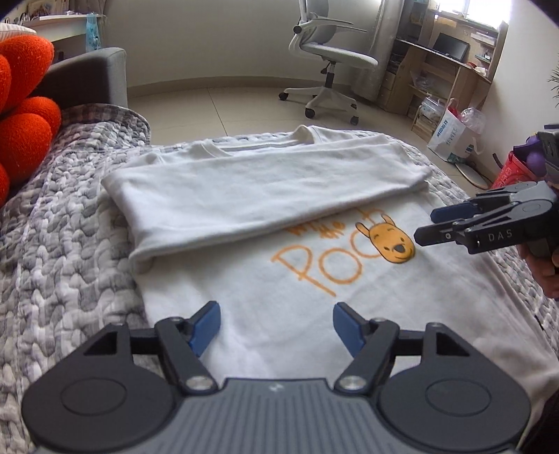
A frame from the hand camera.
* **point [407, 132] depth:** 162 cm.
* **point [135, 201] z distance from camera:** 18 cm.
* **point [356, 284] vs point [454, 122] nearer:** Point [356, 284].
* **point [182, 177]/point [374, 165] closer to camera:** Point [182, 177].
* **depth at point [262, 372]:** 14 cm.
